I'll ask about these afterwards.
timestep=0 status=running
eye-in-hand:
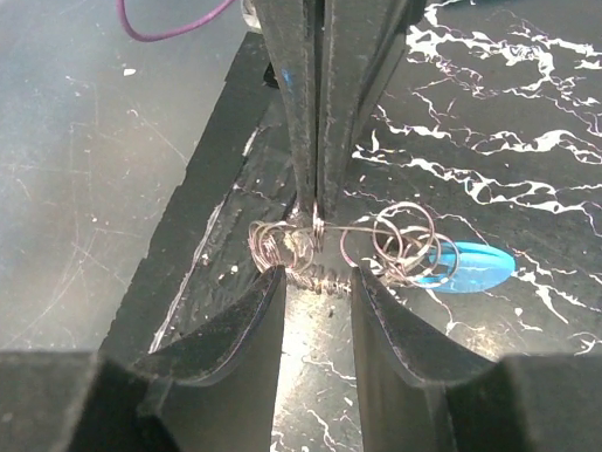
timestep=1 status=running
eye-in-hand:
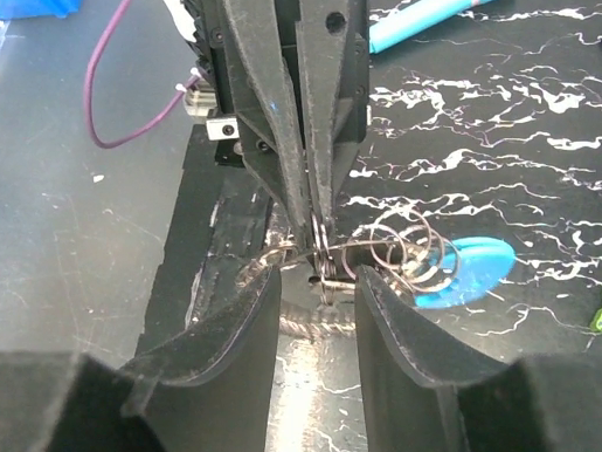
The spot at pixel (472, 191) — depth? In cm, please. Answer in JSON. {"value_cm": 49.4}
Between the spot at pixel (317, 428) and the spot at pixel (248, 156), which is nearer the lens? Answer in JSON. {"value": "spot at pixel (248, 156)"}
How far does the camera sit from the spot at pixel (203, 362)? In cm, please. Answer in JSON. {"value_cm": 7.5}
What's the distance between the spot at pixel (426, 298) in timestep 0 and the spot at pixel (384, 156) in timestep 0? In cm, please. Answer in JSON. {"value_cm": 14.0}
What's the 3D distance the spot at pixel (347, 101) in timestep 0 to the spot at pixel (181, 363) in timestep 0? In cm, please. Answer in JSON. {"value_cm": 8.8}
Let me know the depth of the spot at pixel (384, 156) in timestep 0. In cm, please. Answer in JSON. {"value_cm": 43.9}
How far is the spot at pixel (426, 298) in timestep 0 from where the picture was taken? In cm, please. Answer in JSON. {"value_cm": 40.0}
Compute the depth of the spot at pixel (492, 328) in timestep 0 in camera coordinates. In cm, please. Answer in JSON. {"value_cm": 38.3}
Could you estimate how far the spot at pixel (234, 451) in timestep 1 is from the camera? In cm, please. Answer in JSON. {"value_cm": 7.2}
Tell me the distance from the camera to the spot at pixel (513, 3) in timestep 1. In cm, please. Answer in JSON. {"value_cm": 55.4}
